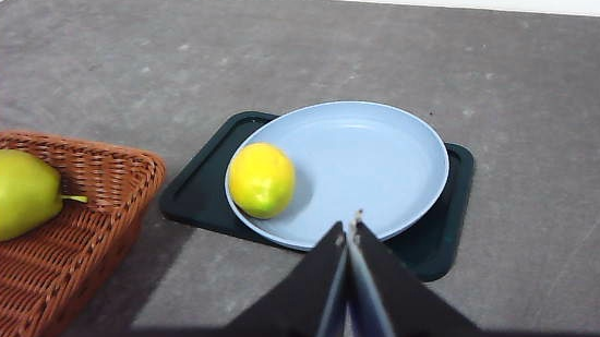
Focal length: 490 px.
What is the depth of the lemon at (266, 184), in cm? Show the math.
Real span ~ 6.1 cm
Endpoints: (236, 154), (287, 205)
Apparent span = sqrt((287 - 236)**2 + (205 - 154)**2) = 72 px
Depth = focal length * real span / apparent span = 490 * 6.1 / 72 = 41.5 cm
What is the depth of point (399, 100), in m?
0.57
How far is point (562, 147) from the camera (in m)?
0.49
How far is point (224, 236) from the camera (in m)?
0.42
